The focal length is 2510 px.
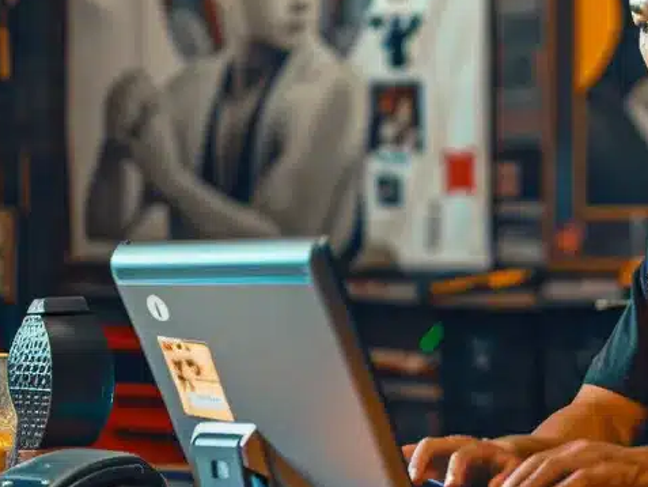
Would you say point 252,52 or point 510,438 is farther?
point 252,52

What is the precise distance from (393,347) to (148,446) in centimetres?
299

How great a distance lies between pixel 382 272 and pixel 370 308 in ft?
0.32

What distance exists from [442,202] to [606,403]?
3.49m

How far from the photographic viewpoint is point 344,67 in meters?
6.56

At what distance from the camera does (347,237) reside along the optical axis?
656 cm

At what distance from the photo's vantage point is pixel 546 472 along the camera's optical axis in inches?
90.7

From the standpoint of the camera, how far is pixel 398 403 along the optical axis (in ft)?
20.8

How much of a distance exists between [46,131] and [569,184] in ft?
5.18

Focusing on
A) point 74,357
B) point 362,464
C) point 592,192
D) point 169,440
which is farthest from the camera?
point 592,192

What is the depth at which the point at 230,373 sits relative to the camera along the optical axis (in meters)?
2.33

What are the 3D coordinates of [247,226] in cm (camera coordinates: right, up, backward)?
(-20, 5, -673)

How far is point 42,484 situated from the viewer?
2463 mm

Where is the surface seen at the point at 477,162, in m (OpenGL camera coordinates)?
(0.39, 0.20, -6.36)

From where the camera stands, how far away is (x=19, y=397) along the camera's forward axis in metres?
2.87

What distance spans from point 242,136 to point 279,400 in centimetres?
447

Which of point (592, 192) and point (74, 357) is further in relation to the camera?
point (592, 192)

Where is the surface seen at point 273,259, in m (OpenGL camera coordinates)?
(-0.04, -0.01, -2.16)

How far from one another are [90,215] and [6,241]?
269 mm

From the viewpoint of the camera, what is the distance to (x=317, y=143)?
21.7 feet

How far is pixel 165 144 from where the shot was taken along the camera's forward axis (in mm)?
6855

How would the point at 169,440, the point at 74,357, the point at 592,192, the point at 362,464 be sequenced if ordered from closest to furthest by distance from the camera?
the point at 362,464, the point at 74,357, the point at 169,440, the point at 592,192

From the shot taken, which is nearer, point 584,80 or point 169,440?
point 169,440
